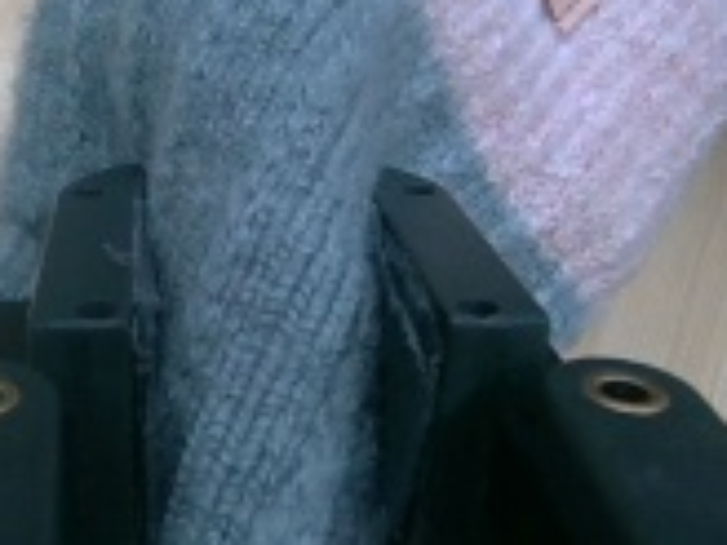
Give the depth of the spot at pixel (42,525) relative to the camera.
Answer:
~2.3in.
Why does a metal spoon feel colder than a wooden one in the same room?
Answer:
Metal conducts heat away from your hand faster than wood does.
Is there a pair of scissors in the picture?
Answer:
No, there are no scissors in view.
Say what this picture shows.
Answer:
A close-up of two dark gripper fingers over a fuzzy knitted item in blue-grey and pale pink.
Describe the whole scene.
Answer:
Two dark gripper fingers reach up from the bottom of the view, with soft blue-grey knitted fabric between and beyond them. A pale pink knitted section lies at the upper right, with a small brownish piece near the top edge. A light, wood-like surface shows along the right side.
